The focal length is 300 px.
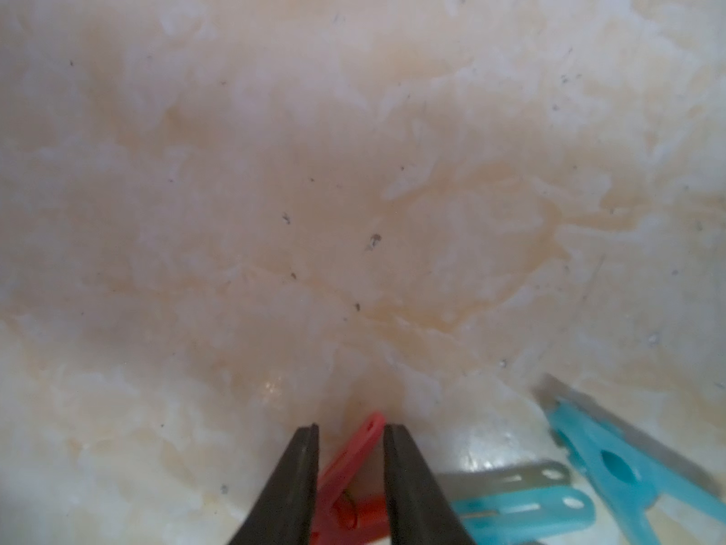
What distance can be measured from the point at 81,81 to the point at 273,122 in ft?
0.25

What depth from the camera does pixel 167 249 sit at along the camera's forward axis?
0.351 feet

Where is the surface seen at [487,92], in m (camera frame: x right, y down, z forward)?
(0.040, -0.055, 0.101)

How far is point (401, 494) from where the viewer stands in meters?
0.07

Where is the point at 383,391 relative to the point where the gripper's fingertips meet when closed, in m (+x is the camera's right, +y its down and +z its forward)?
(0.011, -0.012, 0.008)

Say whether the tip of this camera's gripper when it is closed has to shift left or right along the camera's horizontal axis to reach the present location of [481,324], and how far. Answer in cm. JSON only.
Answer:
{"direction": "right", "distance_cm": 4.3}

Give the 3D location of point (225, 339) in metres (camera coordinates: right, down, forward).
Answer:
(-0.049, 0.022, 0.106)

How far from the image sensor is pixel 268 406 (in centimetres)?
10.6

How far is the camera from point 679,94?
0.322ft

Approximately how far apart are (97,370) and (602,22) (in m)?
0.20

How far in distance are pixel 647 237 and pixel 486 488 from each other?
0.09 metres

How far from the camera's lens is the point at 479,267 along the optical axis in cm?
10.2

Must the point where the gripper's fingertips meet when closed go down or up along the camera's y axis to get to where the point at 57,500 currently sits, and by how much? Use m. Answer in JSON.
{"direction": "down", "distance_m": 0.031}

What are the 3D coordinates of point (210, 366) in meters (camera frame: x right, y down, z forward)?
(-0.054, 0.031, 0.107)

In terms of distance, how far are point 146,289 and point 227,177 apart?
4.8 cm

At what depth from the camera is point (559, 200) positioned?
100 mm

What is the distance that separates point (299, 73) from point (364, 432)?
11.6 cm

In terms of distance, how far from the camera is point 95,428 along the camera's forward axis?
0.357ft

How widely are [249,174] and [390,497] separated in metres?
0.10

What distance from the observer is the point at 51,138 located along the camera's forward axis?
4.27 inches

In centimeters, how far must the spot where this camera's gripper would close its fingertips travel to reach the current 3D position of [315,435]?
1.1

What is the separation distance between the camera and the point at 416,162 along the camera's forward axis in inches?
4.03
